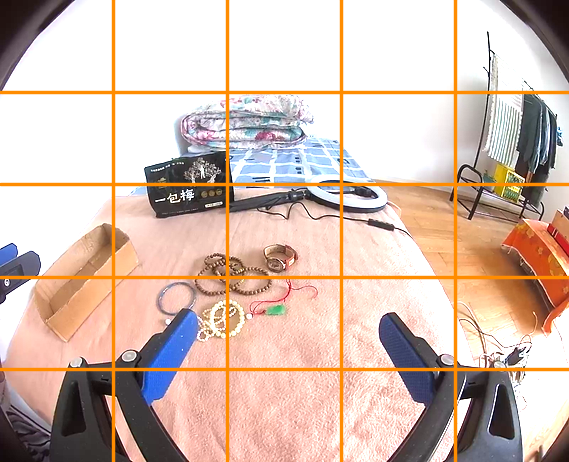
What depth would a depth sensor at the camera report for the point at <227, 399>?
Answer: approximately 211 millimeters
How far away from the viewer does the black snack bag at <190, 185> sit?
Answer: approximately 516 millimeters
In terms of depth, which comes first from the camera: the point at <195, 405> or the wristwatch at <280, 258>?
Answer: the point at <195, 405>
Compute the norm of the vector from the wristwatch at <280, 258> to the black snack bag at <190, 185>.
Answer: approximately 318 millimeters
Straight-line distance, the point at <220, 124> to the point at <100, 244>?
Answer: approximately 930 millimeters
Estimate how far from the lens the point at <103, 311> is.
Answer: approximately 285 millimeters
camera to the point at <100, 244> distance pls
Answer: approximately 401 millimeters
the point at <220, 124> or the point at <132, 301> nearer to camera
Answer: the point at <132, 301>
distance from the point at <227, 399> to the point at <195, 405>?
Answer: approximately 42 millimeters
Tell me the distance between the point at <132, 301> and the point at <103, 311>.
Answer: approximately 73 millimeters
